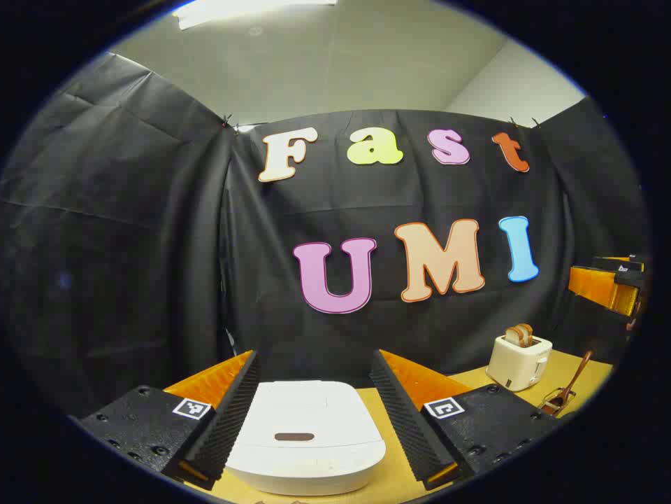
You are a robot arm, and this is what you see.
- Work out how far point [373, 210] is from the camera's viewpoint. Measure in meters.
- ~0.78 meters
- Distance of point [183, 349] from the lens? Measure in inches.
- ~20 inches
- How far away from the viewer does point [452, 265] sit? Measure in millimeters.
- ~704 millimeters
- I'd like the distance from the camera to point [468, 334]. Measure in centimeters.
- ~67 centimeters
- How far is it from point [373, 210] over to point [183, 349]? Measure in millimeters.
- ~839 millimeters
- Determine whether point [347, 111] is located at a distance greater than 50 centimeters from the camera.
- yes
